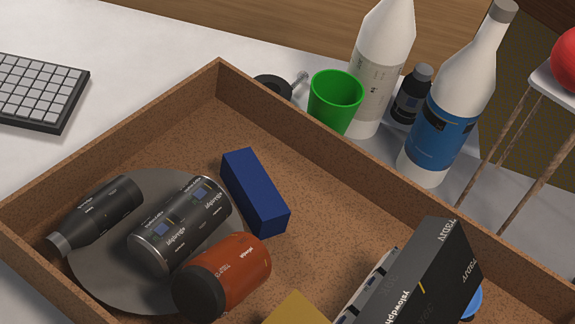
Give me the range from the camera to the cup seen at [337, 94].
0.924 m.
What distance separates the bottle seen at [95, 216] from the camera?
0.720 m.
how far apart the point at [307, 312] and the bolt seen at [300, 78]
0.463 m.
